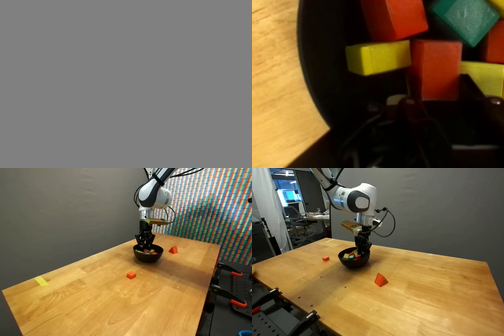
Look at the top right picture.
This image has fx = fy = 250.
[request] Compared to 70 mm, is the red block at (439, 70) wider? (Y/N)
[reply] N
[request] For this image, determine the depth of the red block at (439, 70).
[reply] Around 155 mm
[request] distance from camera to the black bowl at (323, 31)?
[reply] Around 150 mm
